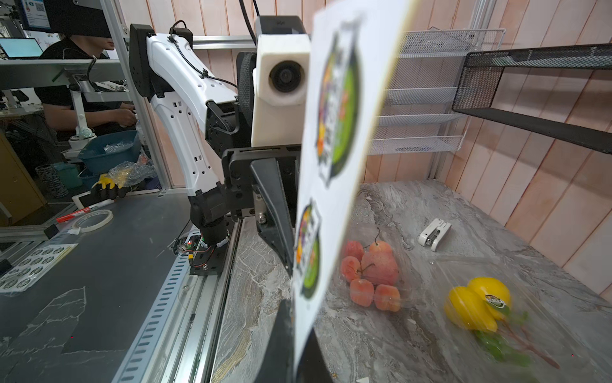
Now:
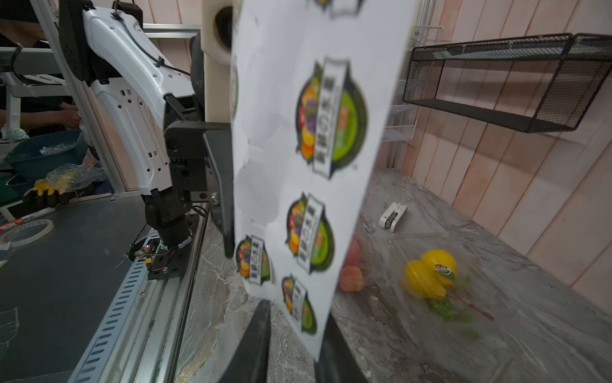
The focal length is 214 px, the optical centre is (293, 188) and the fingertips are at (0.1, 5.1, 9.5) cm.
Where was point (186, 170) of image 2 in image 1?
[240, 192]
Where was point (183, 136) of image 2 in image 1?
[242, 166]
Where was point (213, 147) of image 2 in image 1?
[262, 176]
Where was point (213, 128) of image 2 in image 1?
[262, 157]
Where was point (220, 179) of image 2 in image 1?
[275, 210]
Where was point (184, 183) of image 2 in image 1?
[238, 203]
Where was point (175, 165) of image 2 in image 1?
[231, 188]
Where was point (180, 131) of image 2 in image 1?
[240, 163]
